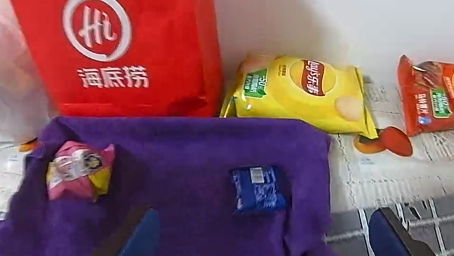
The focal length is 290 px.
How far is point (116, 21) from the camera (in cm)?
24.6
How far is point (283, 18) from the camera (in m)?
0.378
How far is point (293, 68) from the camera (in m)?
0.370
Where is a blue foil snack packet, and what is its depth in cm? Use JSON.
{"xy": [257, 188], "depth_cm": 28.2}
